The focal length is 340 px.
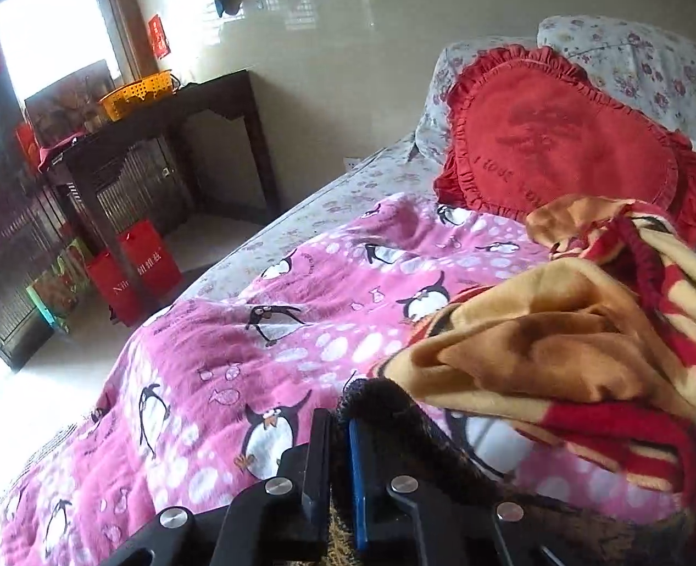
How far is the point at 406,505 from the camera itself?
2.62 inches

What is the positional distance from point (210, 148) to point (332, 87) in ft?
2.88

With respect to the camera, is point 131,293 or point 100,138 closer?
point 100,138

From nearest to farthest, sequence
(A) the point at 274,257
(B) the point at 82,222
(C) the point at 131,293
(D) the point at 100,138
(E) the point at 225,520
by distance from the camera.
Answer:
(E) the point at 225,520 < (A) the point at 274,257 < (D) the point at 100,138 < (C) the point at 131,293 < (B) the point at 82,222

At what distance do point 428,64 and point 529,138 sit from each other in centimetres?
62.3

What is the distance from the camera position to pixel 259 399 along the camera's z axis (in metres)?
0.19

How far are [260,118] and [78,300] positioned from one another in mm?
1309

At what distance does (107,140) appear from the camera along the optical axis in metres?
0.86

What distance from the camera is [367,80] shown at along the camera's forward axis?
0.99 m

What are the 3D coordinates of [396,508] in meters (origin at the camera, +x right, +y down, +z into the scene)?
(0.013, 0.054, 0.068)

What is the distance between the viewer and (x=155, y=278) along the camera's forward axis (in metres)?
1.26

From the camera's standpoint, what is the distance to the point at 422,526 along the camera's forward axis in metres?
0.06

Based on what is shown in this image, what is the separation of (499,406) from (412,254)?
0.21 meters

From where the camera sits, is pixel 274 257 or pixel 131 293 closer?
pixel 274 257

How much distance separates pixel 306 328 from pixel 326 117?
1.14m

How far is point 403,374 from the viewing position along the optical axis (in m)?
0.15

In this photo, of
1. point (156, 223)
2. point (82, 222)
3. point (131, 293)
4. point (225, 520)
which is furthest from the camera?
point (156, 223)

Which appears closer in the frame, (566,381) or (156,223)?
(566,381)

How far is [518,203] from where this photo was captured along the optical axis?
0.40m

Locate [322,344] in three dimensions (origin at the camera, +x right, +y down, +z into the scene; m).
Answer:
(-0.019, 0.045, 0.243)

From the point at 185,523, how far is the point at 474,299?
17.8 cm

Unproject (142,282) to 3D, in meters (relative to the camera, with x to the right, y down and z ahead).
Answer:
(-0.793, -0.026, 1.138)

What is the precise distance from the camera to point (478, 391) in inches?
5.48
